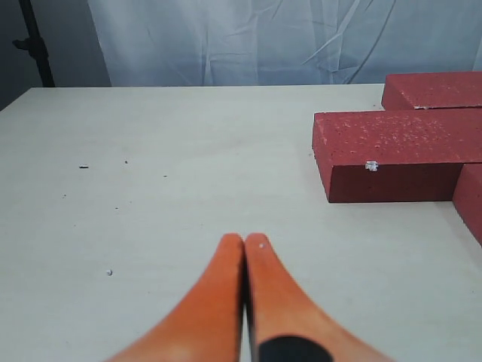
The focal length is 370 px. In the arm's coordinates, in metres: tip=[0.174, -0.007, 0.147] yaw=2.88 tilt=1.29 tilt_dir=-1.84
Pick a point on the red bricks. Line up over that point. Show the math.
Red bricks: pixel (391, 139)
Going straight down, the gripper lands: below the picture
Offset right in the picture ~ 0.165 m
Offset up in the picture ~ 0.269 m
Picture right, in the arm's axes = (cos(yaw), sin(yaw)) = (cos(2.88), sin(2.88)) = (-0.966, 0.259)
Picture up, in the arm's axes = (-sin(yaw), cos(yaw)) = (-0.259, -0.966)
Move = offset right * picture right + offset up * picture up = 0.165 * (-0.966, 0.259) + 0.269 * (-0.259, -0.966) = (-0.229, -0.217) m
Goal = tip + move = (0.174, -0.007) + (-0.229, -0.217) = (-0.055, -0.224) m
Distance to move = sqrt((-0.229)**2 + (-0.217)**2) = 0.315 m
Lined up already (within 0.02 m)? 0.315 >= 0.02, so no
